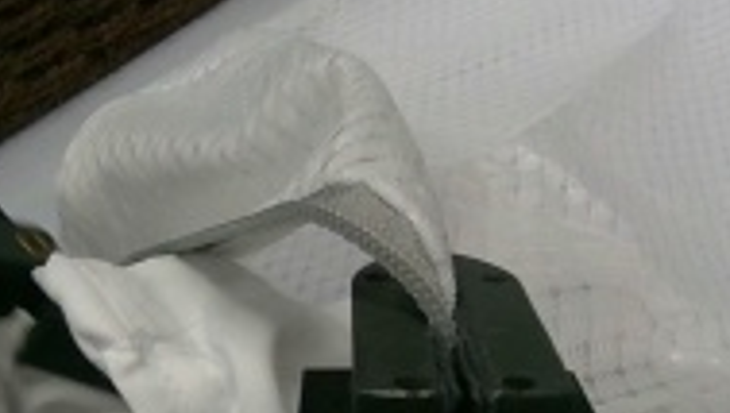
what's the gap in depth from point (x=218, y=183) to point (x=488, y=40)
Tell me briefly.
Around 15.8 cm deeper.
